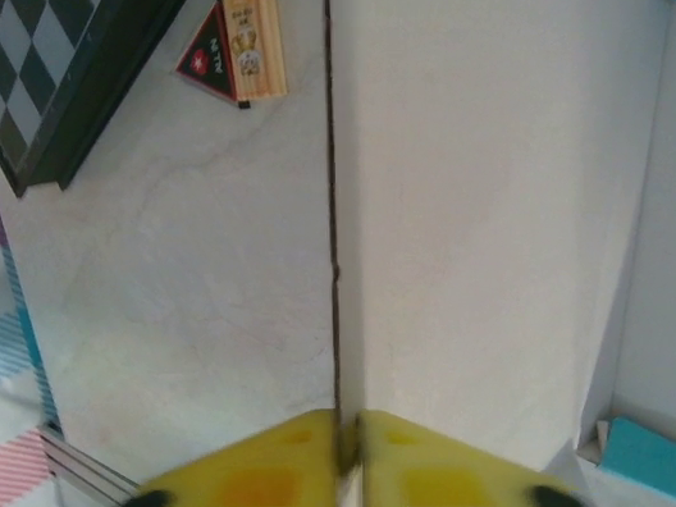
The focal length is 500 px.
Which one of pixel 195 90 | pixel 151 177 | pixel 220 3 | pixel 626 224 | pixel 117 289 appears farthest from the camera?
pixel 117 289

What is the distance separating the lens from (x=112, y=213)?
1.453 ft

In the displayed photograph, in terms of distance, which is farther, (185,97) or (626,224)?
(185,97)

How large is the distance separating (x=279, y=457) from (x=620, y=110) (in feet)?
0.628

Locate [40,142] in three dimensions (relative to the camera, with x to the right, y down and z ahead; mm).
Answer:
(-239, -89, 400)

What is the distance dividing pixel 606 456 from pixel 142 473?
1.624ft

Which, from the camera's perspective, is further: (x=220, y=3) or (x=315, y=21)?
(x=220, y=3)

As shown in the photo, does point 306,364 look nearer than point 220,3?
No

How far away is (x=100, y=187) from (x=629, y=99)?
40.8 cm

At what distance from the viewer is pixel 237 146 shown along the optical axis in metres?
0.331

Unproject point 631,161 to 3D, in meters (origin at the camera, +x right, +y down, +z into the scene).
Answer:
(0.120, -0.037, 0.203)

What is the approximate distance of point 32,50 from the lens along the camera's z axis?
368 millimetres

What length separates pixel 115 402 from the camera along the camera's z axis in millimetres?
547

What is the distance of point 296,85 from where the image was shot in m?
0.290

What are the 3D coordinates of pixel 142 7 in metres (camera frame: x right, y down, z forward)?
(-0.122, -0.154, 0.310)

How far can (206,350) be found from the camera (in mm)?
417

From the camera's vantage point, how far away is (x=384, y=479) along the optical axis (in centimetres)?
6.7

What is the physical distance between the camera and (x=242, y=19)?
0.281 m

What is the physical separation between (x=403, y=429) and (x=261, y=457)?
23mm

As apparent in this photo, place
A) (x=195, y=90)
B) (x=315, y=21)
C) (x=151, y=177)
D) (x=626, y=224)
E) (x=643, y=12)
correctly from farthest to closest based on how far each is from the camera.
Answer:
(x=151, y=177), (x=195, y=90), (x=315, y=21), (x=626, y=224), (x=643, y=12)

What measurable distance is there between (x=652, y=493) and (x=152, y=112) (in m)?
0.385

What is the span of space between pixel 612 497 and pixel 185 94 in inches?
13.76

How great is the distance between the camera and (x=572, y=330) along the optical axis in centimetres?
21.3
